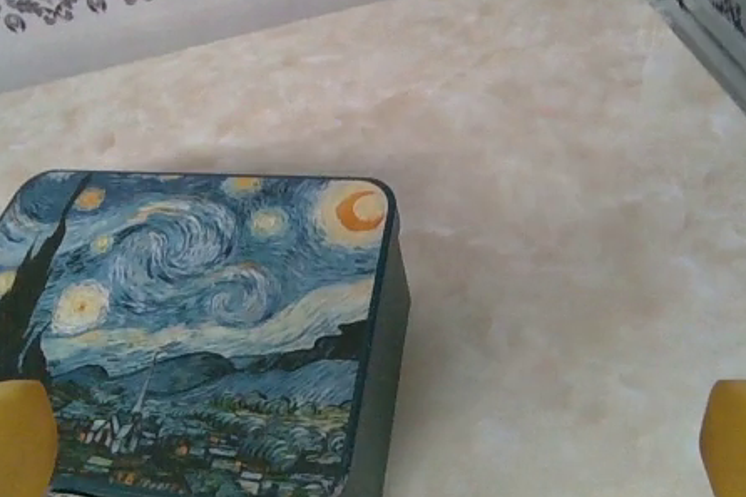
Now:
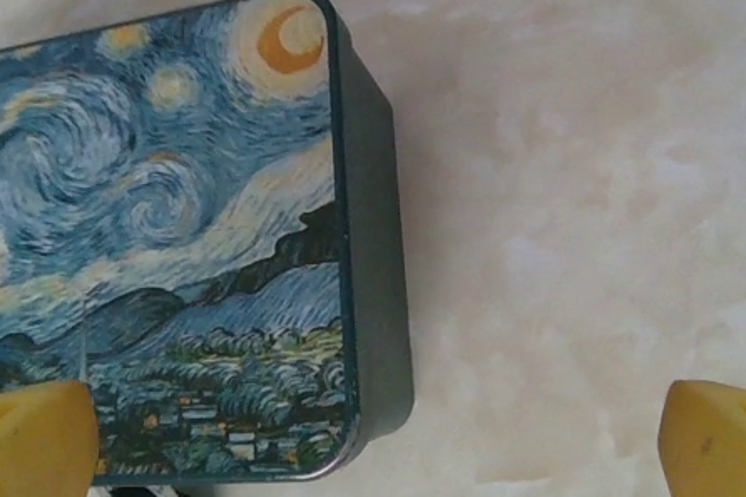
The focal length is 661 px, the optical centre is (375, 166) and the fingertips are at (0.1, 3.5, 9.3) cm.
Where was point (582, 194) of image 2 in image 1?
[548, 396]
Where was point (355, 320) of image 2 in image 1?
[361, 407]
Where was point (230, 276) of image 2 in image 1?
[275, 356]
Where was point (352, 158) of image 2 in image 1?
[384, 298]
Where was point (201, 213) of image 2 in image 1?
[266, 309]
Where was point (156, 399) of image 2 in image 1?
[191, 434]
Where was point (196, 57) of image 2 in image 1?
[291, 207]
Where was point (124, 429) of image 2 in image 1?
[158, 452]
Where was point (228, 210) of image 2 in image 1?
[286, 310]
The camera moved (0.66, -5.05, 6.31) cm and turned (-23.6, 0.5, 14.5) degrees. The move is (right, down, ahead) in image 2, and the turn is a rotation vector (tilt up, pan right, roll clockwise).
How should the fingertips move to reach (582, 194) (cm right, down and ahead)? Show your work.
In image 1: (548, 396)
Lens distortion: small
Without the rotation = (548, 396) rotated by (23.6, -0.5, -14.5) degrees = (551, 70)
Parallax in y = 70 - 194 = -124 px
Pixels from centre = 70 - 166 = -96 px
Depth = (focal length × move down - pixels from centre × move ahead) / parallax = (661 × (-5.05) - (-96) × 6.31) / (-124) = (-3338.05 - (-605.76)) / (-124) = -2732.29 / (-124) = 22.0 cm
Right of the camera = (x - centre x) × depth / focal length = (582 - 375) × 22.0 / 661 = 6.9 cm
Down from the camera = (y - centre y) × depth / focal length = (194 - 166) × 22.0 / 661 = 0.9 cm
Offset = (right, down, depth) - fingertips = (6.9, 0.9, 22.0) - (0.1, 3.5, 9.3) = (6.8, -2.6, 12.7) cm
Between the fingers? no
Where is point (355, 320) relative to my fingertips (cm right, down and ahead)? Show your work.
In image 1: (361, 407)
Lens distortion: small
Without the rotation = (361, 407) rotated by (23.6, -0.5, -14.5) degrees = (380, 124)
Parallax in y = 124 - 320 = -196 px
Pixels from centre = 124 - 166 = -42 px
Depth = (focal length × move down - pixels from centre × move ahead) / parallax = (661 × (-5.05) - (-42) × 6.31) / (-196) = (-3338.05 - (-265.02)) / (-196) = -3073.03 / (-196) = 15.7 cm
Right of the camera = (x - centre x) × depth / focal length = (355 - 375) × 15.7 / 661 = -0.5 cm
Down from the camera = (y - centre y) × depth / focal length = (320 - 166) × 15.7 / 661 = 3.7 cm
Offset = (right, down, depth) - fingertips = (-0.5, 3.7, 15.7) - (0.1, 3.5, 9.3) = (-0.6, 0.2, 6.4) cm
Between the fingers? no
